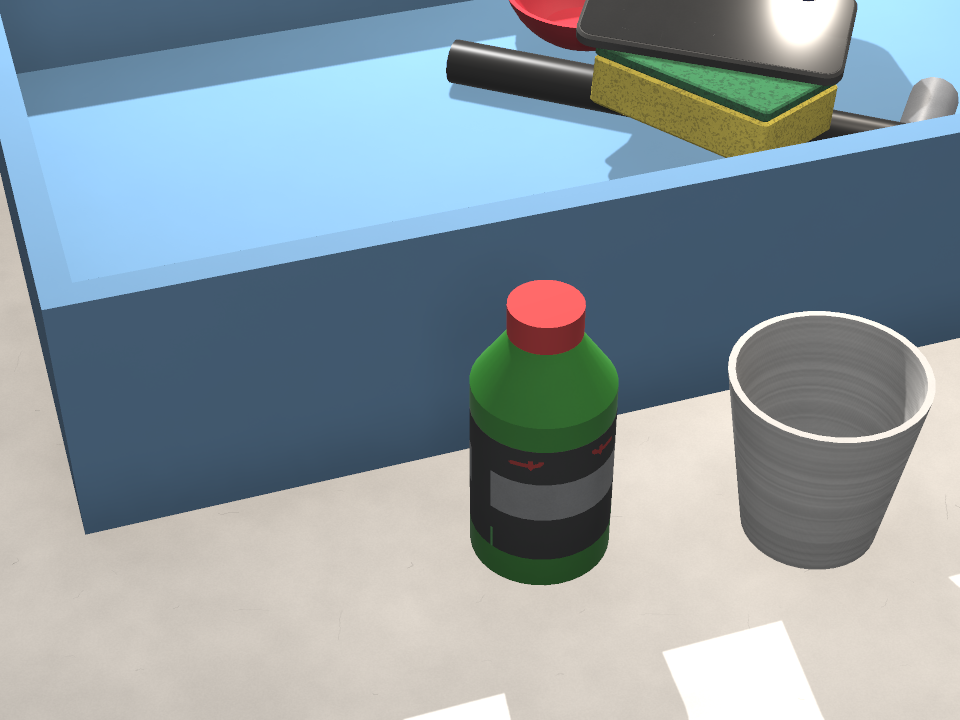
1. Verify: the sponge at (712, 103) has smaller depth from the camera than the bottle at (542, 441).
no
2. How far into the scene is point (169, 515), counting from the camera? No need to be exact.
77 cm
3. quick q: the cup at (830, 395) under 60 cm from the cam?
no
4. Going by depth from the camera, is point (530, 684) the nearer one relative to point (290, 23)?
yes
